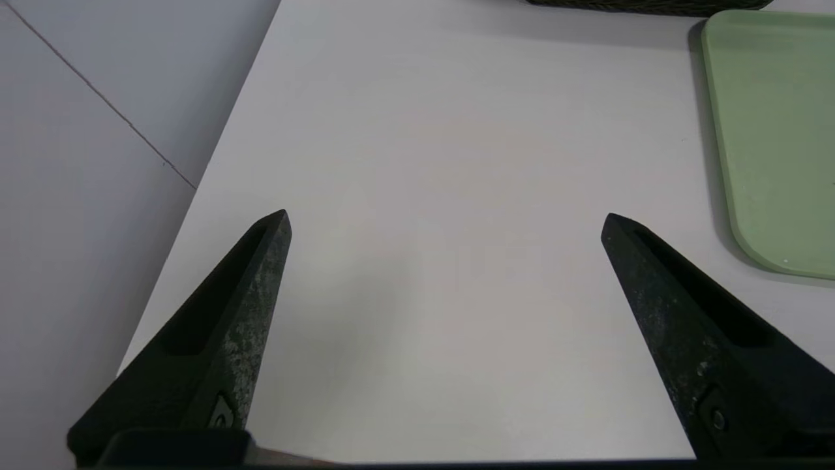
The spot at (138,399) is 22.9 cm above the tabletop.
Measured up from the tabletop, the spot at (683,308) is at 20.7 cm.
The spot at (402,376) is 0.0 cm above the tabletop.
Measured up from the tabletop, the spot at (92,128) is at 6.6 cm.
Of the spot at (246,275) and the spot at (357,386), the spot at (357,386) is lower.
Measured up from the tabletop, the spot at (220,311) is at 21.7 cm.
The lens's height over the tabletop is 29.5 cm.
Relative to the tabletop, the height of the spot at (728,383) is 21.4 cm.
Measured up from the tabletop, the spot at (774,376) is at 22.0 cm.
